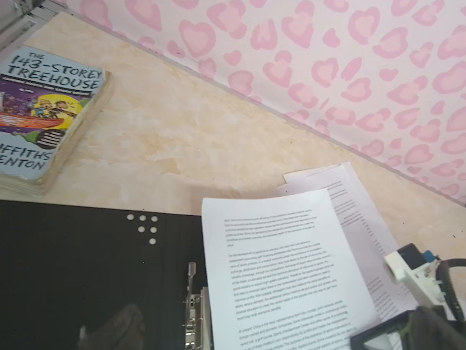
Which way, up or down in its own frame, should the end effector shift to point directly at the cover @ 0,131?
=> down
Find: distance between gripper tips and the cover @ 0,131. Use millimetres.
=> about 406 millimetres
